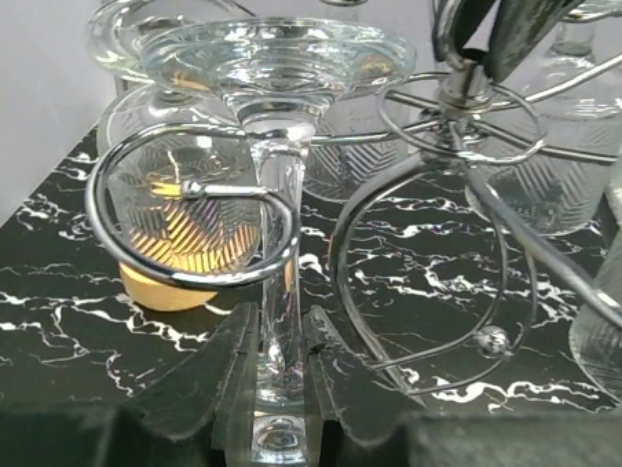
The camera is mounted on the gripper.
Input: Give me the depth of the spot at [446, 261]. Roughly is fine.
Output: 61 cm.
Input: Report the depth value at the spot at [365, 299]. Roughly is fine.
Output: 56 cm.
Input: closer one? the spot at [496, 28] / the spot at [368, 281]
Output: The spot at [496, 28].
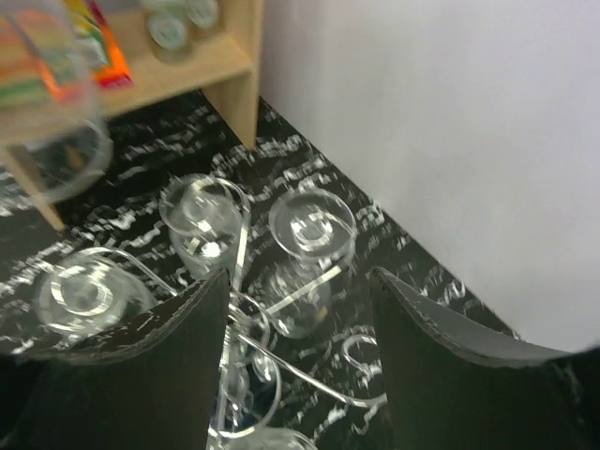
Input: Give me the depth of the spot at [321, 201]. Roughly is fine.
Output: 32 cm.
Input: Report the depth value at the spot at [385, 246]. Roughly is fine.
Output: 72 cm.
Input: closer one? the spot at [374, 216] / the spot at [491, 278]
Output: The spot at [491, 278].
